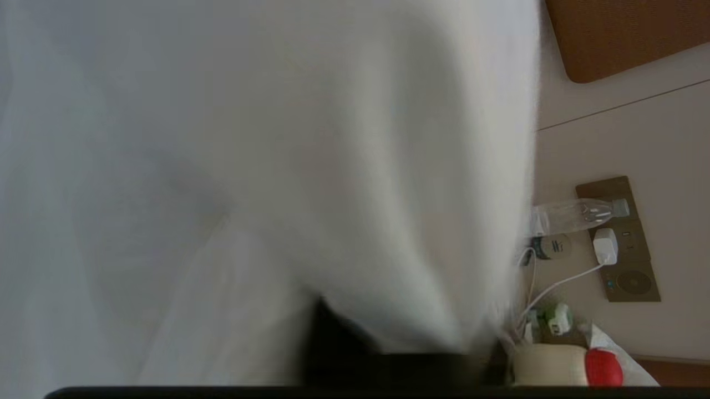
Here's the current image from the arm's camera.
Okay, how far behind the spot at (x=688, y=82) does the spot at (x=584, y=206) sit? Roughly is fine.
=> 12 cm
Please verify whether the lens is less than 30 cm from the spot at (x=643, y=134). (yes/no)
=> No
Depth of the spot at (x=670, y=306) from the viewer? Roughly is fine.
=> 73 cm
Find the distance between the spot at (x=545, y=138) and the camera. Roughly is fine.
=> 79 cm
